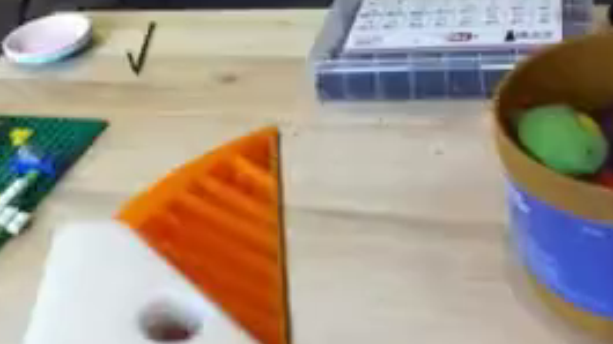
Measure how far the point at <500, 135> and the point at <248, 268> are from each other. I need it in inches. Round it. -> 10
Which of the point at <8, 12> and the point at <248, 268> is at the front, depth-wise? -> point at <248, 268>
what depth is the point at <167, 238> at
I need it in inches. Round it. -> 5
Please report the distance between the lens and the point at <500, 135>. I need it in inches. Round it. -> 14
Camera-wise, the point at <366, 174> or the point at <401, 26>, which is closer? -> point at <366, 174>
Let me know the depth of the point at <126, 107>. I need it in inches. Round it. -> 25
